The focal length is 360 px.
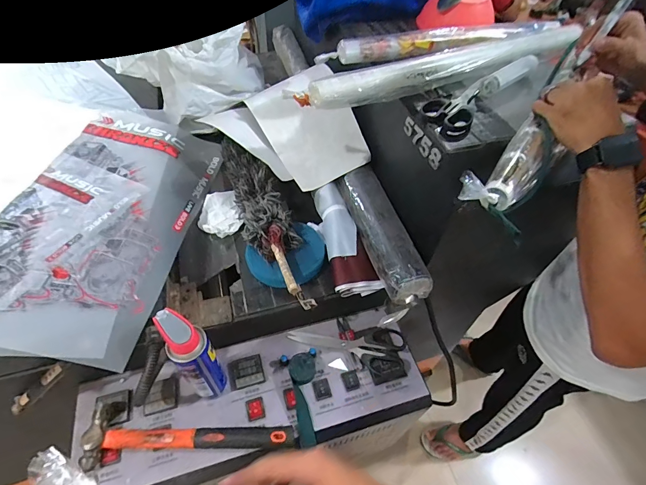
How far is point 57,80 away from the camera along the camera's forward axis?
852 mm

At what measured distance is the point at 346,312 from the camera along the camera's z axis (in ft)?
2.691

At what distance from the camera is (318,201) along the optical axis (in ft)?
2.325

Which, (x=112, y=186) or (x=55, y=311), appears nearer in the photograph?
(x=55, y=311)

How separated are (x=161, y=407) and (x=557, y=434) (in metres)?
1.793

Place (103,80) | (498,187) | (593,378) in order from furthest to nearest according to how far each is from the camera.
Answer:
(103,80)
(593,378)
(498,187)

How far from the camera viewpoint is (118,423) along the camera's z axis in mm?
539

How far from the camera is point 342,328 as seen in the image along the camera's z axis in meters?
0.658

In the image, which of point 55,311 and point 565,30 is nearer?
point 55,311

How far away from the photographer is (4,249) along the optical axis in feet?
1.719

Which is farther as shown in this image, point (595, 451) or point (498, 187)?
point (595, 451)

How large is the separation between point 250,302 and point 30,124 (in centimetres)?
61.5

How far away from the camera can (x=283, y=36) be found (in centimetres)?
117.9

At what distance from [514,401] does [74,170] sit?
46.91 inches

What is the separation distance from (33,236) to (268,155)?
419 mm

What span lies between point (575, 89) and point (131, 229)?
698 mm

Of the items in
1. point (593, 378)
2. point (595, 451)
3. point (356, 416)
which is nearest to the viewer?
point (356, 416)

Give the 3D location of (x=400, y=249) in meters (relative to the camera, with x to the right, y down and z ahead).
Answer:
(0.127, 0.011, 0.587)

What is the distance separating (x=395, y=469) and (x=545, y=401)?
62.5 centimetres

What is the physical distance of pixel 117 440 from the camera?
0.513 m

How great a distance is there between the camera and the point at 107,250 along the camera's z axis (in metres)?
0.559

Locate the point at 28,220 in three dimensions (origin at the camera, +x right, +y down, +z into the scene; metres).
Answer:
(-0.467, -0.035, 0.564)

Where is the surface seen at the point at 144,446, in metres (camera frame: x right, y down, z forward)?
(-0.262, 0.298, 0.521)
